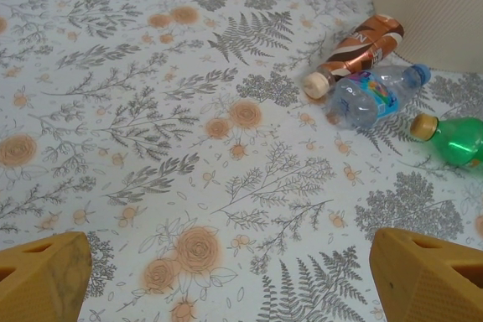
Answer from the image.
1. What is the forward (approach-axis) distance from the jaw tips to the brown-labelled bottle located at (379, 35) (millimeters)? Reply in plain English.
The axial distance from the jaws to the brown-labelled bottle located at (379, 35) is 385 millimeters.
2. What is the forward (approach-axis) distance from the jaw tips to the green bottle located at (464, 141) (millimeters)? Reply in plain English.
The axial distance from the jaws to the green bottle located at (464, 141) is 268 millimeters.
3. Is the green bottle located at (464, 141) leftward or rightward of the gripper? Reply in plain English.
Relative to the end effector, the green bottle located at (464, 141) falls on the right.
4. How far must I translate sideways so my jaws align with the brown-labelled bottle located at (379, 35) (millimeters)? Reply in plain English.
Relative to the jaws, the side-to-side position of the brown-labelled bottle located at (379, 35) is 204 millimeters right.
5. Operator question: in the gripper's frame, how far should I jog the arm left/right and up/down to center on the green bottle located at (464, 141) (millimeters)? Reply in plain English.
To line the gripper up with the green bottle located at (464, 141) in its own frame, it should move 275 millimeters right and 109 millimeters down.
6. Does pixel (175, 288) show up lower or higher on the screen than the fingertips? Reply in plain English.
In the picture, pixel (175, 288) appears lower than the fingertips.
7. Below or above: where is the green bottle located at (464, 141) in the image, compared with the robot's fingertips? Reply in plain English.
In the image, the green bottle located at (464, 141) is above the robot's fingertips.
